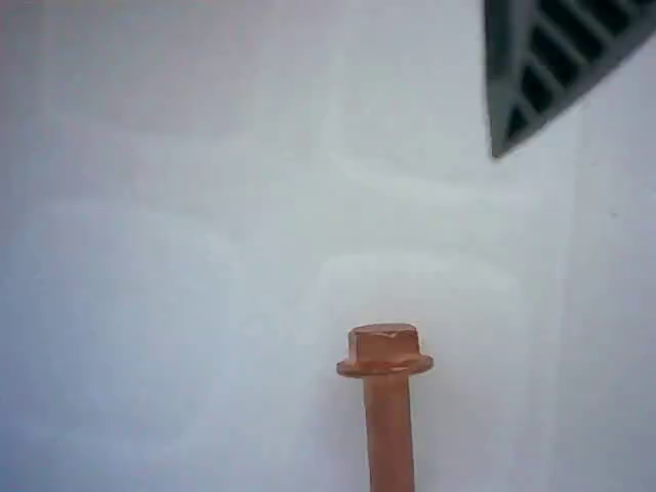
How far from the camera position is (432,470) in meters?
0.206

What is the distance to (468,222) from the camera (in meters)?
0.218

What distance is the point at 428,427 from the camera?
8.18 inches

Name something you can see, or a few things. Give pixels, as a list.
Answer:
- bolt (386, 409)

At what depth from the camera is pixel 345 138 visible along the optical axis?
0.218 meters

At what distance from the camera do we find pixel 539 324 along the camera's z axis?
21.6 centimetres

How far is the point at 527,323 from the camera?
21.6 centimetres
